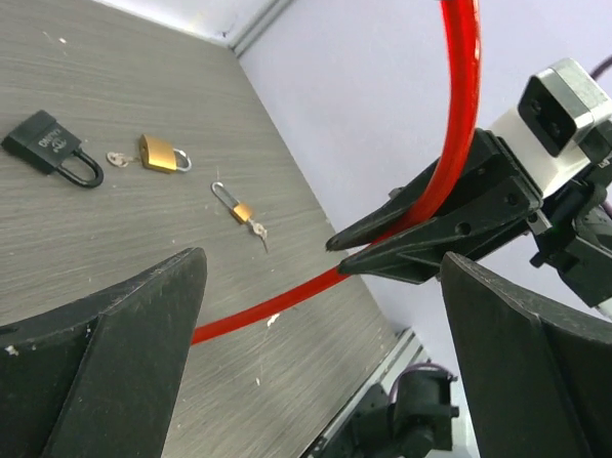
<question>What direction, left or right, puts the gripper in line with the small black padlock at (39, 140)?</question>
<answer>left</answer>
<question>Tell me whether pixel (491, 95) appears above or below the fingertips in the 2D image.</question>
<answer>above</answer>
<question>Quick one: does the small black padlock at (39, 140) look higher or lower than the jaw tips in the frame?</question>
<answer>higher</answer>
